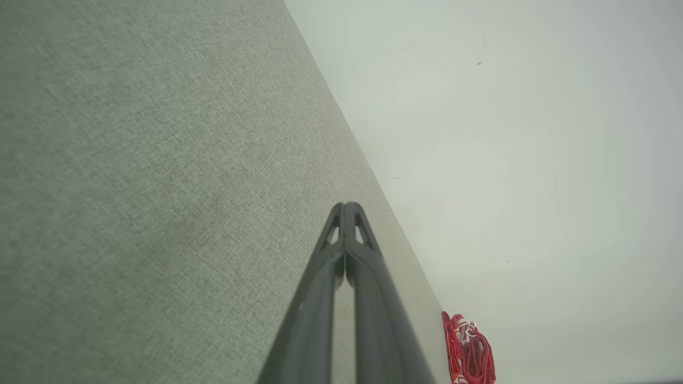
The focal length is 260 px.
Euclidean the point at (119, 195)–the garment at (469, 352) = 70.4 cm.
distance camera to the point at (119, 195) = 12.1 cm.
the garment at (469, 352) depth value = 57.8 cm.
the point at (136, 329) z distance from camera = 11.4 cm.
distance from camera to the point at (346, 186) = 35.2 cm.
